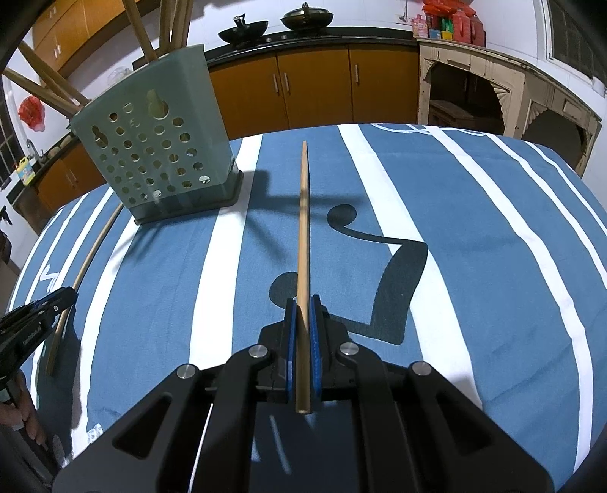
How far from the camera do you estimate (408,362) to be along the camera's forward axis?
10.2 centimetres

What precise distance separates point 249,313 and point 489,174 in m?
0.28

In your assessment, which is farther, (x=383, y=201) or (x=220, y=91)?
(x=220, y=91)

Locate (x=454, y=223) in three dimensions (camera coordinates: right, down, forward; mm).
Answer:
(120, -18, 158)

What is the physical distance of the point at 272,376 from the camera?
0.222ft

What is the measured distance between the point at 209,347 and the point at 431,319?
0.13 metres

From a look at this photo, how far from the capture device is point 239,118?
3.855 feet

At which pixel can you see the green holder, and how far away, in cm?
(158, 166), 16.4 cm

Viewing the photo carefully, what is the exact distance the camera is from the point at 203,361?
115mm

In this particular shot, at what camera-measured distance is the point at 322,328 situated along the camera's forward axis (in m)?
0.09

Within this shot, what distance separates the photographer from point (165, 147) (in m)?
0.15

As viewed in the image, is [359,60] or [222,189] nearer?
[222,189]

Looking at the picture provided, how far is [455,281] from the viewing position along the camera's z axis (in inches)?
4.99

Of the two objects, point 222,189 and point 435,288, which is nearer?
point 435,288

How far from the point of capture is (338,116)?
120.4cm

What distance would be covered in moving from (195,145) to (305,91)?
119.9 cm

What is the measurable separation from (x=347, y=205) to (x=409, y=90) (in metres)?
1.35

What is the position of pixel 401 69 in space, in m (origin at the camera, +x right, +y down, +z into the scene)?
(0.549, -0.981, 0.937)
